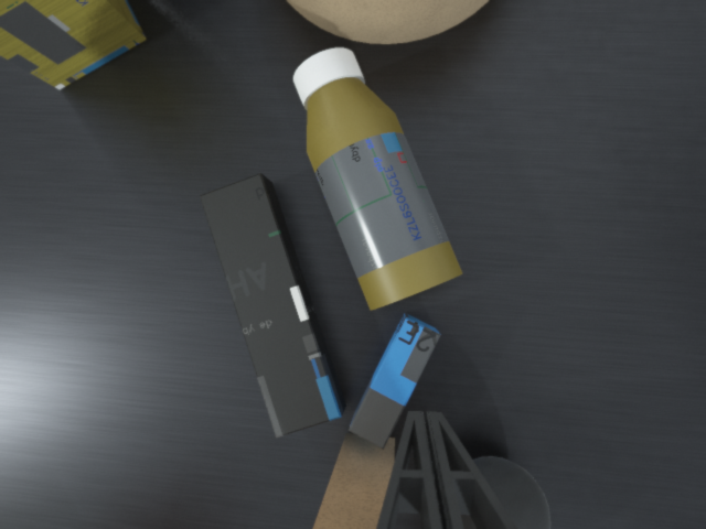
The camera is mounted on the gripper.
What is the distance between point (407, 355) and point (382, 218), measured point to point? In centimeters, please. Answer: 5.8 cm
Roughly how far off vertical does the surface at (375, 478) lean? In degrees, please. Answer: 0°
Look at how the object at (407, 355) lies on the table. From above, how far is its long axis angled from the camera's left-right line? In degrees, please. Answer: 63°
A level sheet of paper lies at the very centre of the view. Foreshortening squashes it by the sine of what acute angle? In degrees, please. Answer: 84°
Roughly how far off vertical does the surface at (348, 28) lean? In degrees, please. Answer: 12°
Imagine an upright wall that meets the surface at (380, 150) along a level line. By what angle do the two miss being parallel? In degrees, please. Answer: 69°
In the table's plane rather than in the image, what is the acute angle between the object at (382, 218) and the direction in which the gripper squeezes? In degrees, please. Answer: 67°
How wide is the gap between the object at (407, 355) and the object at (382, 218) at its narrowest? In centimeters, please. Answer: 0.8 cm
